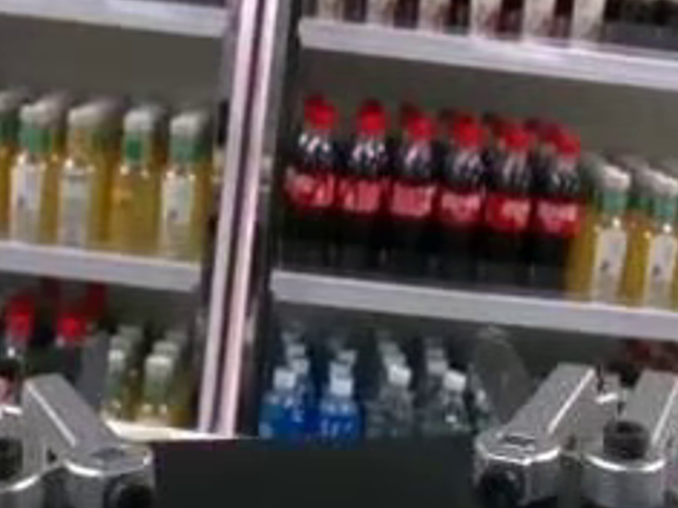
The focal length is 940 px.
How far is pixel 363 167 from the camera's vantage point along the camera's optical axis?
4.412ft

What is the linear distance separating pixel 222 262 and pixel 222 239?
3.0 centimetres

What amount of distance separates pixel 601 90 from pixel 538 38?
1.089ft

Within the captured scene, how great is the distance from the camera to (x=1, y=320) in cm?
144.9

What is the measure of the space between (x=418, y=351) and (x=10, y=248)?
2.132 ft

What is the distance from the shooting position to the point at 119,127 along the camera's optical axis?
4.551ft

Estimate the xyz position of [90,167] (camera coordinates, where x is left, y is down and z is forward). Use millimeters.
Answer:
(354, -123, 1325)

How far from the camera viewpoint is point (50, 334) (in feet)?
4.512

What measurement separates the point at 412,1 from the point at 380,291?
16.56 inches

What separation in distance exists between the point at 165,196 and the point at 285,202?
172 millimetres

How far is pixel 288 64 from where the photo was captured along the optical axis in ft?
4.097

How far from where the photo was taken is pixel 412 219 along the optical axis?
4.438 feet

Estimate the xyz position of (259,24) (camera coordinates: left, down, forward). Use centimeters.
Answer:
(10.2, -29.5, 119.0)

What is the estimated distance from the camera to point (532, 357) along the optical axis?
158.0 centimetres

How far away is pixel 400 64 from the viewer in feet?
5.171

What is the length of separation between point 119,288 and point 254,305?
0.368 metres

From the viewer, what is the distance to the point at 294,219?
1343 millimetres

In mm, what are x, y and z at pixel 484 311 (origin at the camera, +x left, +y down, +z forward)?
(-202, 79, 1330)
